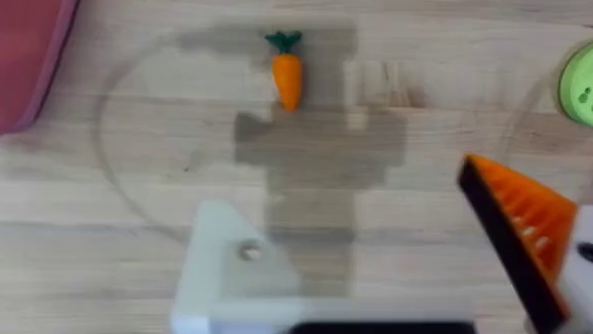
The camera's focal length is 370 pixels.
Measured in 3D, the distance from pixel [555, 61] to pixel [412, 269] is 0.28 metres.
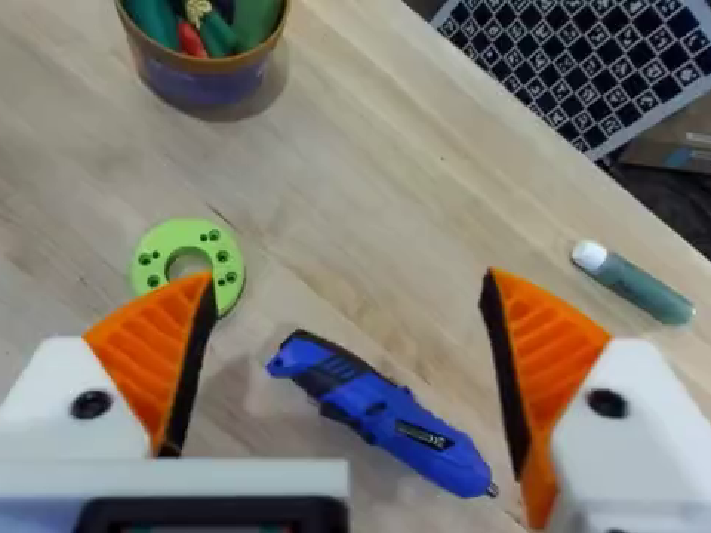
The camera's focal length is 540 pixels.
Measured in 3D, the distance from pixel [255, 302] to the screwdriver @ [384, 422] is 0.16 metres.
